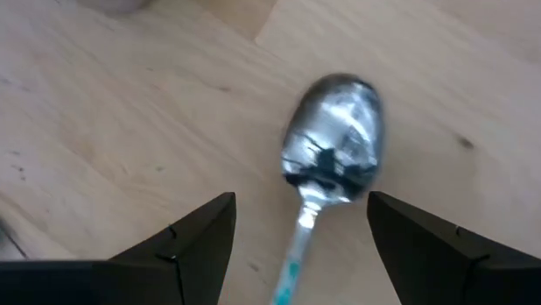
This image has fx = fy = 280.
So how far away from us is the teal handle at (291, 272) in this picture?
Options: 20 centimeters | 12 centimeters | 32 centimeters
12 centimeters
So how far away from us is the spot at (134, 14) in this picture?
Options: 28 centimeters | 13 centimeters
13 centimeters
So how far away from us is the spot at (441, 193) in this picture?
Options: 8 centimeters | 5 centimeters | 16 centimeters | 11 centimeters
11 centimeters
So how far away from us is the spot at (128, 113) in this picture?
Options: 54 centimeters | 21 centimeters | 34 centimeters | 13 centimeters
13 centimeters
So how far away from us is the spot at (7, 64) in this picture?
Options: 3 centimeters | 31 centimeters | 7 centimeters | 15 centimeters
15 centimeters
